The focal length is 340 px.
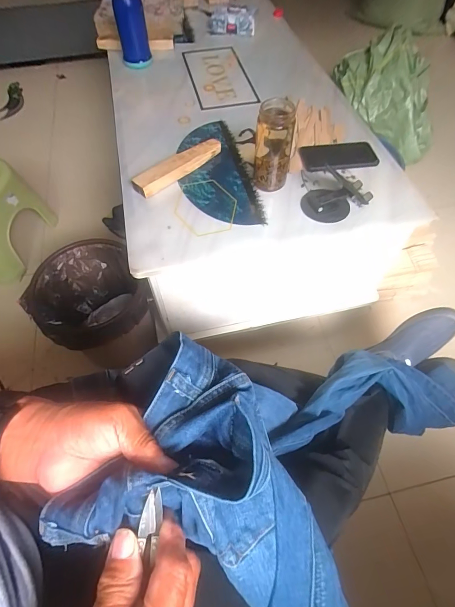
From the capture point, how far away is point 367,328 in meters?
1.019

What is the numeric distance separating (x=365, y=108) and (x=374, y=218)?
0.821 meters

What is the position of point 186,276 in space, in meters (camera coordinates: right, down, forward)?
(-0.079, -0.053, 0.661)

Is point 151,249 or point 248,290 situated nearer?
point 151,249

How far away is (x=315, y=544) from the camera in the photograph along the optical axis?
331 mm

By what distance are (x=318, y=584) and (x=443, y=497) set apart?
623 millimetres

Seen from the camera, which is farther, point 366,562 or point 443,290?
point 443,290

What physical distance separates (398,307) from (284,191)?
1.805 feet

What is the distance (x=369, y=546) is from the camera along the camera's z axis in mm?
736

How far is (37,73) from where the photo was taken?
1648 mm

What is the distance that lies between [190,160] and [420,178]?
93.6 cm

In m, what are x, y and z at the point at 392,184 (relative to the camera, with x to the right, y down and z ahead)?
(0.358, -0.259, 0.745)

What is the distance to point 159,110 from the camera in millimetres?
901

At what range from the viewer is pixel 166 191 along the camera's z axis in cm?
71.9

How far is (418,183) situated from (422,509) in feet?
3.383

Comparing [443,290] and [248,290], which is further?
[443,290]

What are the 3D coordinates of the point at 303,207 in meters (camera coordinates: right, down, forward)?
(0.152, -0.192, 0.686)

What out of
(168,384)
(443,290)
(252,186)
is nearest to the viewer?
(168,384)

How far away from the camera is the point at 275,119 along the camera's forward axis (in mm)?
597

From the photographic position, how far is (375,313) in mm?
1018

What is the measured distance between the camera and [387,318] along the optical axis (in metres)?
1.019

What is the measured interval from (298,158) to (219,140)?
0.189 meters

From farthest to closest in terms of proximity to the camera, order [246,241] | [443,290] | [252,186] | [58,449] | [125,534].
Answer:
[443,290] → [252,186] → [246,241] → [58,449] → [125,534]
